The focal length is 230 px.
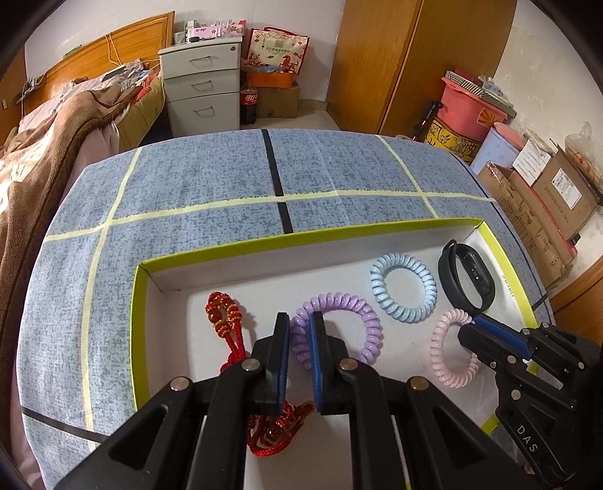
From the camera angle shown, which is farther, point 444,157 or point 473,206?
point 444,157

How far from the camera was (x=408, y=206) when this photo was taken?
20.4 cm

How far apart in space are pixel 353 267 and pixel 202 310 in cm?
10.1

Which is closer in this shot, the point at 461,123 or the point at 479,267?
the point at 479,267

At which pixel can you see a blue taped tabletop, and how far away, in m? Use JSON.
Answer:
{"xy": [211, 181], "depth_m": 0.187}

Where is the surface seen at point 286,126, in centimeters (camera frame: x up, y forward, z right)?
(81.4, 125.0, -6.9)

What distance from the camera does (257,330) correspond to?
126 millimetres

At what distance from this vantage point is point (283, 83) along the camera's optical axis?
42.98 inches

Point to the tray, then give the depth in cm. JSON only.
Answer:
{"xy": [140, 302], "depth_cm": 9.9}

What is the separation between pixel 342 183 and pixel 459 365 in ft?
0.59

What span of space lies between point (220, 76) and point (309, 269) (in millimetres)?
1150

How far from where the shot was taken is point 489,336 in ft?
0.35

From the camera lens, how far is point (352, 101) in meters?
1.02

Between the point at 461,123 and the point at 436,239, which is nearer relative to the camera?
the point at 436,239

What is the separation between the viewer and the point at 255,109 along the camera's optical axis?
3.801 ft

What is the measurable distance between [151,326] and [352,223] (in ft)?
0.52

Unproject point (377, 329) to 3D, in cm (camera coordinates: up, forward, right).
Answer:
(-4.3, 13.1, 4.8)

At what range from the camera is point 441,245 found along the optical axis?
174 mm

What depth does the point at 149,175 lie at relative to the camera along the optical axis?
0.611ft
